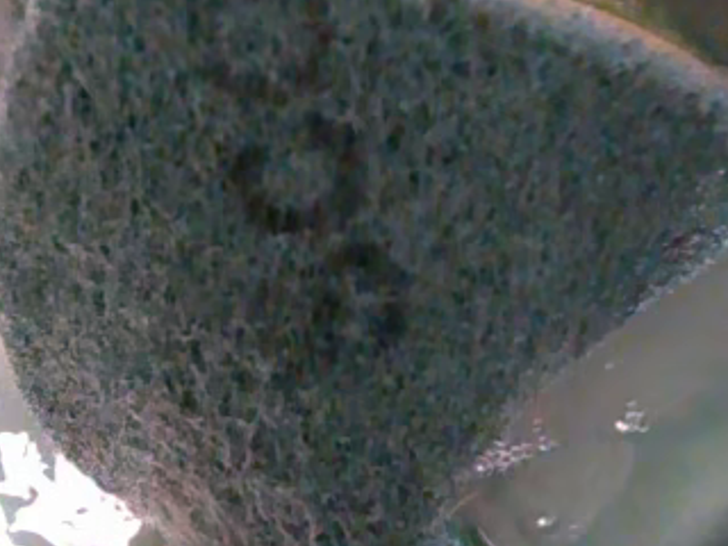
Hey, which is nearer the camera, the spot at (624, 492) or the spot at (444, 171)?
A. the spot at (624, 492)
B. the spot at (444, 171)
B. the spot at (444, 171)
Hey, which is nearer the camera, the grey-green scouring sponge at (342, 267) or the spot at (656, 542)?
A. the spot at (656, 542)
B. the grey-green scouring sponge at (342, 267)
B. the grey-green scouring sponge at (342, 267)
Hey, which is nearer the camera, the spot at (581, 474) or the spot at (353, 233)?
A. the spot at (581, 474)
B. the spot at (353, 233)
B. the spot at (353, 233)
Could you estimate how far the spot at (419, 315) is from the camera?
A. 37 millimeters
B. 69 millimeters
B. 69 millimeters
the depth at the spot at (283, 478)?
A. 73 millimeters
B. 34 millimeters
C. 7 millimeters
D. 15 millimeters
A. 73 millimeters
